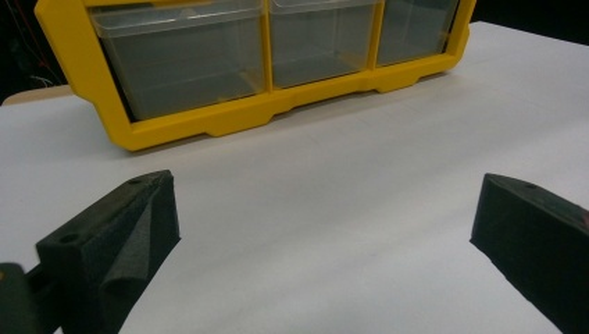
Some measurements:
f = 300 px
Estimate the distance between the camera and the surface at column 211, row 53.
239 mm.
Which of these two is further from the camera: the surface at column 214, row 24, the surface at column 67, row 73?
It's the surface at column 214, row 24.
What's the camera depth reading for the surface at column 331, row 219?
Roughly 194 mm from the viewpoint.
